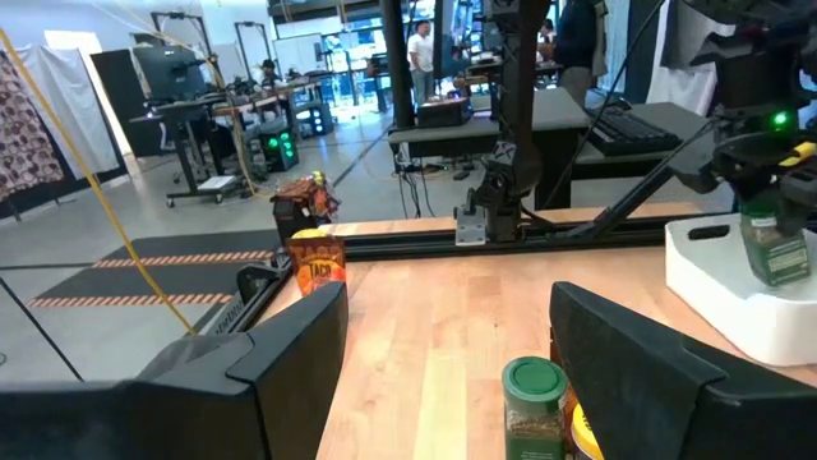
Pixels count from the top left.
Query: How far away along the pointing direction is the green-lidded jar from the gripper fingertips in metres?
Result: ~0.122 metres
Query: If the end effector should aim straight at the green-lidded jar, what in-plane move is needed in metres?
Result: 0.072 metres to the right / 0.147 metres down
